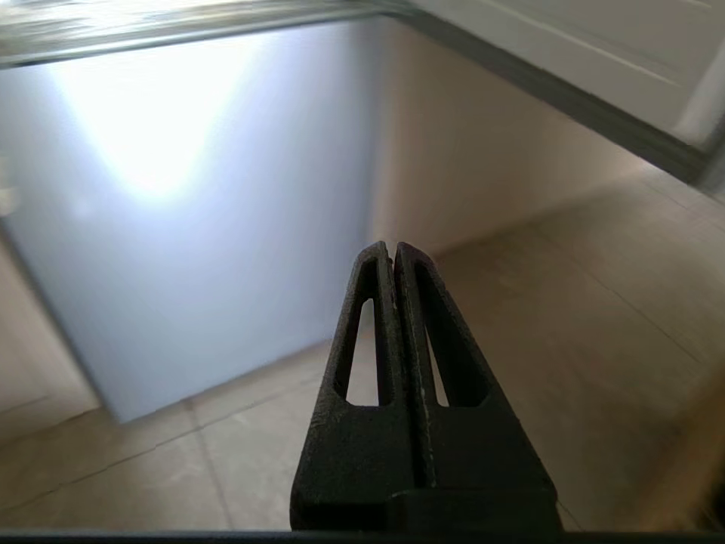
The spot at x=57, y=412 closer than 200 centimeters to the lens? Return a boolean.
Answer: true
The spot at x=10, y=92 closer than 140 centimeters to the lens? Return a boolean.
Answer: true
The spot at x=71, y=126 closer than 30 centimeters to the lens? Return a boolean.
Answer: false
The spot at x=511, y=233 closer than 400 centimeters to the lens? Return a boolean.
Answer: true
